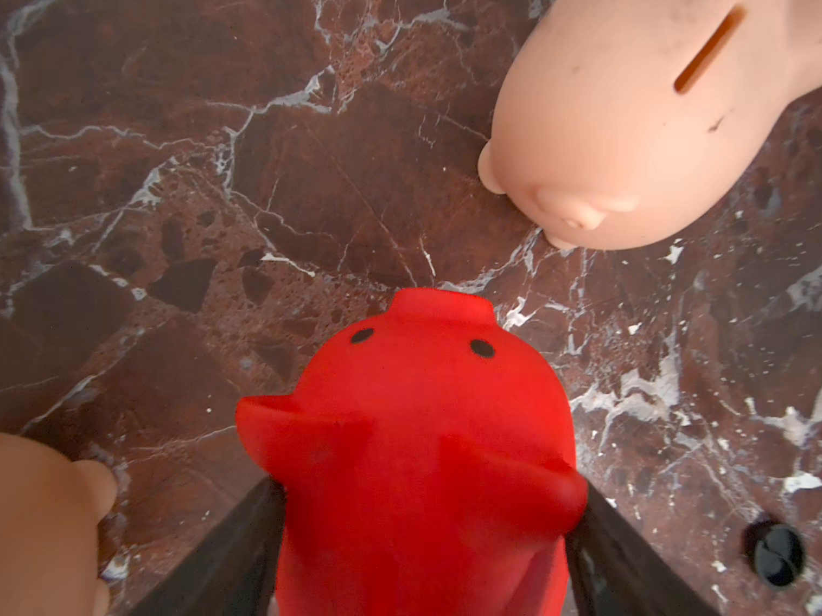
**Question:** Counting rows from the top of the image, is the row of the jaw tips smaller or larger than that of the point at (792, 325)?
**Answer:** larger

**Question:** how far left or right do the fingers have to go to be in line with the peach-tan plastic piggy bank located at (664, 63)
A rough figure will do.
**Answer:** 7 centimetres to the right

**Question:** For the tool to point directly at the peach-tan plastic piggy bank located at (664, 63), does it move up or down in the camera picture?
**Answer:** up

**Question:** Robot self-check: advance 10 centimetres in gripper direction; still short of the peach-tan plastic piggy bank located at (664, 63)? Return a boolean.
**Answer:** false

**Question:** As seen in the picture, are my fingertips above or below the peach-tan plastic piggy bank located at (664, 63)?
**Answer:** below

